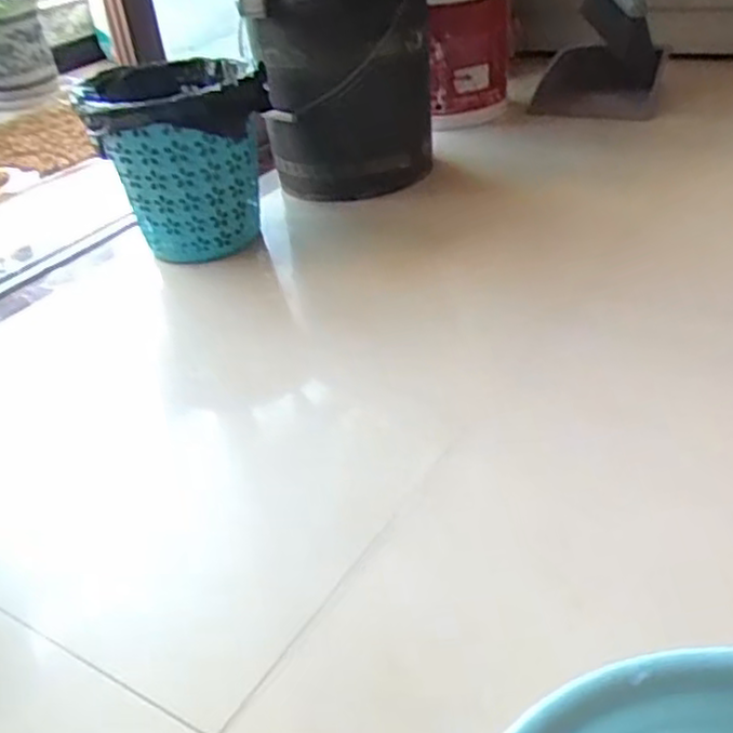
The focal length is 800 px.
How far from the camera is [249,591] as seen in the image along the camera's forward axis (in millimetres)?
1445

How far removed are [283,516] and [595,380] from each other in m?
0.645

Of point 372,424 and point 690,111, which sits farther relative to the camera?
point 690,111

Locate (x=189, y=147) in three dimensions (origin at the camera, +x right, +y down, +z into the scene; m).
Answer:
(-0.262, -0.325, 1.192)

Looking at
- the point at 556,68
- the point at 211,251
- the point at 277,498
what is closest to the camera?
the point at 211,251

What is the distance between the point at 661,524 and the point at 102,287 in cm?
102.9

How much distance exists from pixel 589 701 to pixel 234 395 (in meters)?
0.998

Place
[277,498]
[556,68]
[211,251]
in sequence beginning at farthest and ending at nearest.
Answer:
[556,68], [277,498], [211,251]

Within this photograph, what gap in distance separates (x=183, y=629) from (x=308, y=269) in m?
0.659

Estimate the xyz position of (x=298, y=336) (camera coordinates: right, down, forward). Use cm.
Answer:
(-12.0, -5.3, 143.2)

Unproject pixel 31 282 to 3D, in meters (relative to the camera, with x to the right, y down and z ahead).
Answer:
(-0.552, -0.138, 1.324)

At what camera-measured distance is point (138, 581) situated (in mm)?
1355

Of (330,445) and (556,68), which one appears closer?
(330,445)

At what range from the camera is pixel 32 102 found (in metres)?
2.459

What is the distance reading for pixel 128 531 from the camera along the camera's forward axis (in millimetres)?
1345

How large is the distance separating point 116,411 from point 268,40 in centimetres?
64.8

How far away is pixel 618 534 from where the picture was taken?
141.2cm

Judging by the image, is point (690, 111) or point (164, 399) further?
point (690, 111)

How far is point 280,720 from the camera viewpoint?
634mm

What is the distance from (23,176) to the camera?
1.789m

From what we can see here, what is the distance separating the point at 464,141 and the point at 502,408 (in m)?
0.523

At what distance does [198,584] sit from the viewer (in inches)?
55.21

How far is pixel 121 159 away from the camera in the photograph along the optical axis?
122.4 cm
